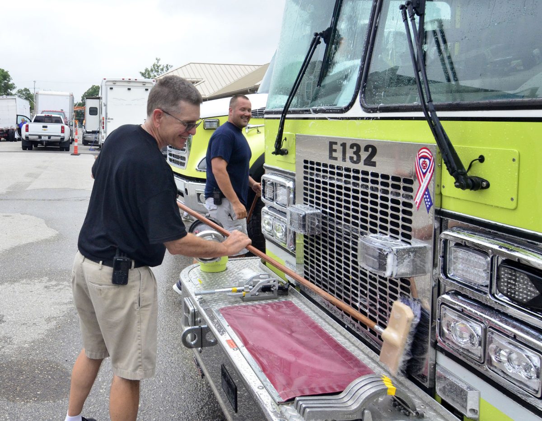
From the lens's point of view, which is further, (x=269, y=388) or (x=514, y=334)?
(x=269, y=388)

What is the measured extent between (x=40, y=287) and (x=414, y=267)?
15.7 ft

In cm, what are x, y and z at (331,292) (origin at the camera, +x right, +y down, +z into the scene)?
(31, 42, 277)

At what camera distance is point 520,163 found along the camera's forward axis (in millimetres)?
1597

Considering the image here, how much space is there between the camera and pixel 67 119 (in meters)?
37.5

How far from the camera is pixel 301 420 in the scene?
1954 mm

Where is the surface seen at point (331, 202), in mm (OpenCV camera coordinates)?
(300, -39, 2646)

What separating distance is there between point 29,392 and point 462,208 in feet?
10.1

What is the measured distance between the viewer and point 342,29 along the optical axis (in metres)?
2.79

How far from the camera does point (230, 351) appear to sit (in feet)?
8.19

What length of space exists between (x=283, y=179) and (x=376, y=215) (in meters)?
0.99

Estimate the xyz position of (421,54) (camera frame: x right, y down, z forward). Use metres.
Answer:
(0.54, -0.57, 1.95)

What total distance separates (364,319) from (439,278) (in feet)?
1.65

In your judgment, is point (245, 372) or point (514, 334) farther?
point (245, 372)

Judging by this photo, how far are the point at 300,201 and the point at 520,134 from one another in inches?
59.4

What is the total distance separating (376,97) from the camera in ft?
7.86

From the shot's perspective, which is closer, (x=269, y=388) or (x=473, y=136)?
(x=473, y=136)

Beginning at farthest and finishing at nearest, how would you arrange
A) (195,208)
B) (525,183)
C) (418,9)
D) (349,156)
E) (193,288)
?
1. (195,208)
2. (193,288)
3. (349,156)
4. (418,9)
5. (525,183)

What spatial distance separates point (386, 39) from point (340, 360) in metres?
1.46

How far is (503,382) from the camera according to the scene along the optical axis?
1.67 meters

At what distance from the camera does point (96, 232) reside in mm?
2598

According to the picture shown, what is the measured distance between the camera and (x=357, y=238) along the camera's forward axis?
2.45 m

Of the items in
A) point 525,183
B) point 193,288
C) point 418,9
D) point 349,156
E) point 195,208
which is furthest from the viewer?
point 195,208
